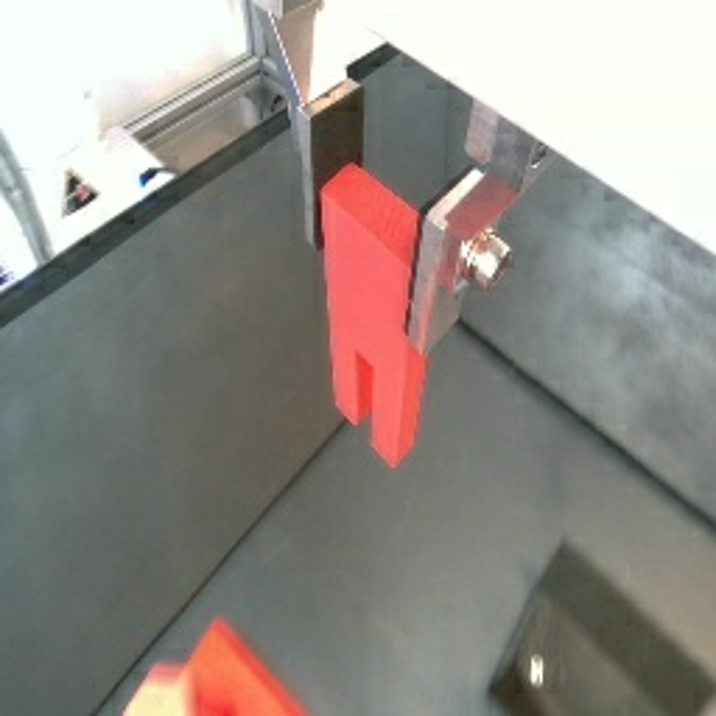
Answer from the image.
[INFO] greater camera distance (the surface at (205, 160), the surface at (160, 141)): surface at (160, 141)
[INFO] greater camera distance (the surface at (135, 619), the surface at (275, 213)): surface at (275, 213)
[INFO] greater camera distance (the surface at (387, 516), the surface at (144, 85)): surface at (144, 85)
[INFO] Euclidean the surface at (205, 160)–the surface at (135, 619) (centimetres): 28.6
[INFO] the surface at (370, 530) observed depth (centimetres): 39.6
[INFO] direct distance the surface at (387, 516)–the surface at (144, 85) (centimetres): 74.1
